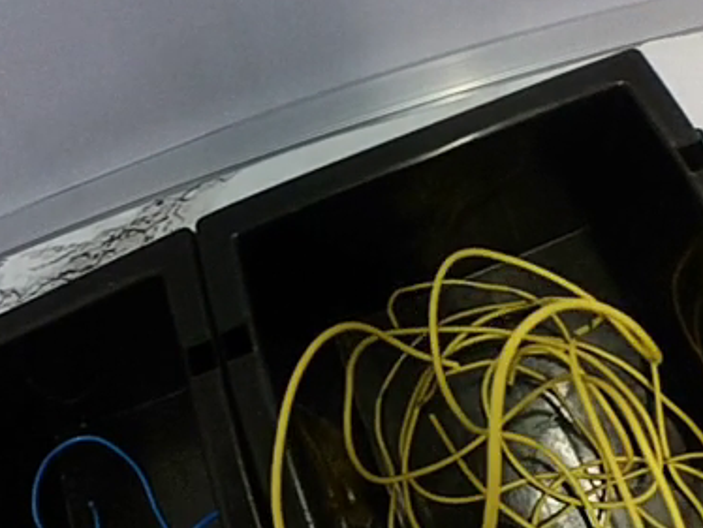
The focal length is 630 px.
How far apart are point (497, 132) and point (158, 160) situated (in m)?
0.18

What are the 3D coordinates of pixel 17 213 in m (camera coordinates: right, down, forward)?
(-0.169, -0.023, 0.291)

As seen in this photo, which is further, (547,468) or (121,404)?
(121,404)

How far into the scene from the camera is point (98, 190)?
10.99 inches

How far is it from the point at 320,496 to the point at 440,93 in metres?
0.17

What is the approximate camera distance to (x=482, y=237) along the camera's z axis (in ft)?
0.61

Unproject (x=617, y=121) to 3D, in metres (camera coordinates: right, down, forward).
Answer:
(0.067, -0.036, 0.147)

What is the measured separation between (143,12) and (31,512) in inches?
7.26

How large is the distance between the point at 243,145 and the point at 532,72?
125mm

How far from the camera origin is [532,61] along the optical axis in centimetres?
24.5

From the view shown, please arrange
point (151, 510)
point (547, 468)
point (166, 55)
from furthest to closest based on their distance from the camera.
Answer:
1. point (166, 55)
2. point (151, 510)
3. point (547, 468)

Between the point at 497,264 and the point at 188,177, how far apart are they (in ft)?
0.45

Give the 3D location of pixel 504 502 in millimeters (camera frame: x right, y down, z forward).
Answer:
(44, 72, 178)

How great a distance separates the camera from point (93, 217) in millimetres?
274

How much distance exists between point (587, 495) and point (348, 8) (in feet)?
0.64

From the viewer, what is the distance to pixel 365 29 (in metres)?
0.25

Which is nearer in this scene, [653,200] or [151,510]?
[653,200]

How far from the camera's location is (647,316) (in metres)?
0.18

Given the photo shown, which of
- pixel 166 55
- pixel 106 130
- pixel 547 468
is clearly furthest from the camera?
pixel 106 130

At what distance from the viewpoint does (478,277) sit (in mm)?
205

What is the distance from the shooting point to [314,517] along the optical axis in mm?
123

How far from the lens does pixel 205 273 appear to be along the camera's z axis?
147mm

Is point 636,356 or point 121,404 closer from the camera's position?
point 636,356
